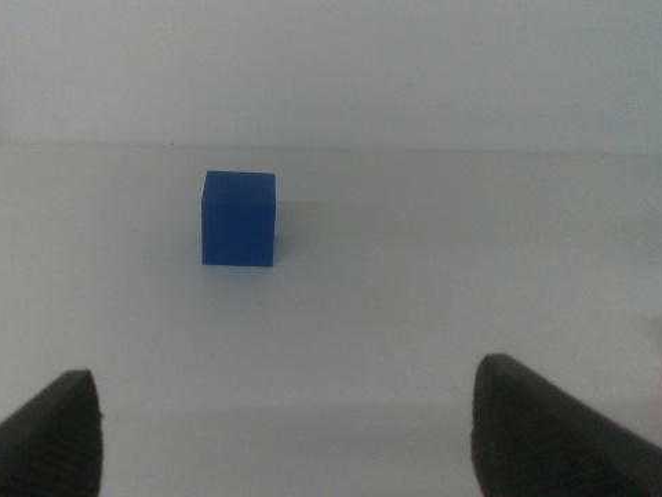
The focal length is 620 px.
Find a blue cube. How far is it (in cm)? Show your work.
Location: (239, 217)
Endpoints: (237, 266), (240, 172)
Apparent size = sqrt((240 - 237)^2 + (266 - 172)^2) = 94 px
Real size ≈ 6.8 cm
Distance = focal length * real size / apparent size = 620 * 6.8 / 94 = 44.9 cm
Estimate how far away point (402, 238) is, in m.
0.488
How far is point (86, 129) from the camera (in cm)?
60.4
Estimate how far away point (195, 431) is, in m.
0.313
